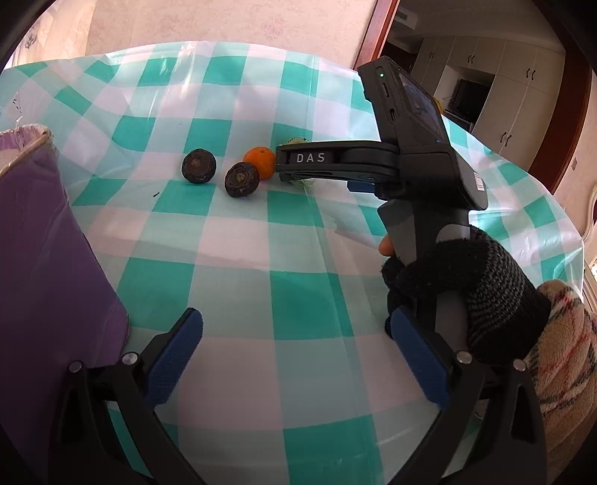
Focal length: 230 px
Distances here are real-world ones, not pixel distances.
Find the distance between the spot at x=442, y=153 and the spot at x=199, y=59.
35.2 cm
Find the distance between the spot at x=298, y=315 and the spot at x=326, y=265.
5.7 cm
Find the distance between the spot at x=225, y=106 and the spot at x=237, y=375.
31.2 cm
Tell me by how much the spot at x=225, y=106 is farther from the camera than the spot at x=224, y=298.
11.6 cm
